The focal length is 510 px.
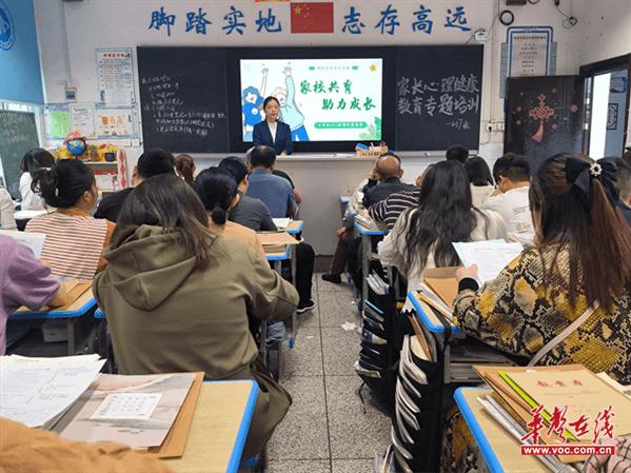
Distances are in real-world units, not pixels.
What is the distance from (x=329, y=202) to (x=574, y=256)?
3768 millimetres

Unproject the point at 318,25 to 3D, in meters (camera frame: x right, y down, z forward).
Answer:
(0.03, -2.32, 5.63)

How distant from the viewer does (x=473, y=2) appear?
5.62 m

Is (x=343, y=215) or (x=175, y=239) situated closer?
(x=175, y=239)

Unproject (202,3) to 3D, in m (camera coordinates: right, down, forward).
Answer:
(-1.24, -2.55, 5.61)

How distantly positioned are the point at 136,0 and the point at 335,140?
2.66 m

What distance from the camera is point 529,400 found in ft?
3.30

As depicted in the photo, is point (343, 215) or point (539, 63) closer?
point (343, 215)

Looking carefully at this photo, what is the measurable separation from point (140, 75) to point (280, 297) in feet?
16.0

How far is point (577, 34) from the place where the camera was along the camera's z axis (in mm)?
5724

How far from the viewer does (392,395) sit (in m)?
2.42

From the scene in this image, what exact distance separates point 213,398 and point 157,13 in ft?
18.1

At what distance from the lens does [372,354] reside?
2.53 m

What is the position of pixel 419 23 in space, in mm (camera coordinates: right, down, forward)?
(1151, -2349, 5651)

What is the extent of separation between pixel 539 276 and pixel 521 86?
5.07 metres

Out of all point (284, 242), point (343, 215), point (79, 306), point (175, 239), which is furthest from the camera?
point (343, 215)

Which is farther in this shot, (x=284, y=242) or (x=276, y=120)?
(x=276, y=120)

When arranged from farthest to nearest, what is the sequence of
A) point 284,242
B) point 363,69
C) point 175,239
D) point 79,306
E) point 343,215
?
point 363,69
point 343,215
point 284,242
point 79,306
point 175,239

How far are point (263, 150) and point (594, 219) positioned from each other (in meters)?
2.92

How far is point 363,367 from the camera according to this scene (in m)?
2.55

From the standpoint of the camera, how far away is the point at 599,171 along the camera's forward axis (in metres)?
1.20

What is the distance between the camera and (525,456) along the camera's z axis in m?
0.95

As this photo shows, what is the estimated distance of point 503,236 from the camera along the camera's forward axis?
7.83 feet
